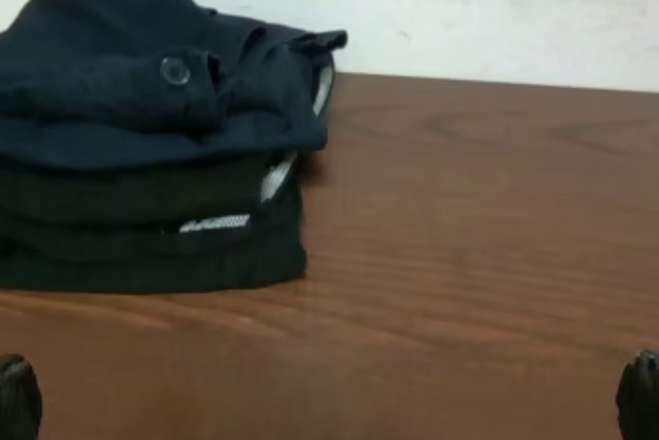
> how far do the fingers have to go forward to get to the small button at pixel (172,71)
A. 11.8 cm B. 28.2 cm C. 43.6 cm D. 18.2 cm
B.
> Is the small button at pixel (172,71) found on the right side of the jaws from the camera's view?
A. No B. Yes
A.
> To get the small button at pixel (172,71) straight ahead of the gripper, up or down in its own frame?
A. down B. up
A.
